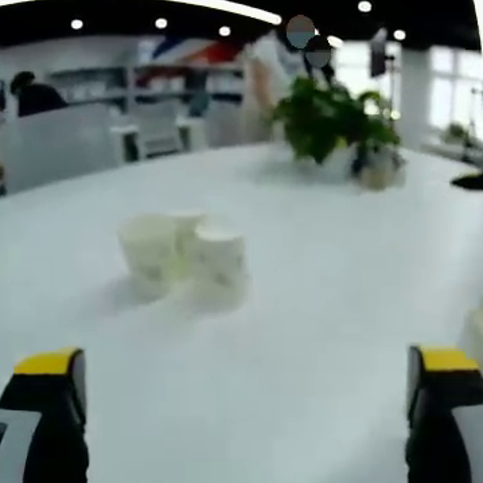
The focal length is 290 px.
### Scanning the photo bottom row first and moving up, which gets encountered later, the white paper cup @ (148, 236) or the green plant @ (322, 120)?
The green plant.

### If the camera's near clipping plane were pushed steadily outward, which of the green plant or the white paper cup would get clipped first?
The white paper cup.

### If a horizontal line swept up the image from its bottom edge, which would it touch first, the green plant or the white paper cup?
The white paper cup.

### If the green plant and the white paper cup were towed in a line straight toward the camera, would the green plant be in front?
No.

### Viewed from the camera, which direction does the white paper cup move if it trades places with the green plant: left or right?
Right.

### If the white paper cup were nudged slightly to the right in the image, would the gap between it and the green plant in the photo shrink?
Yes.

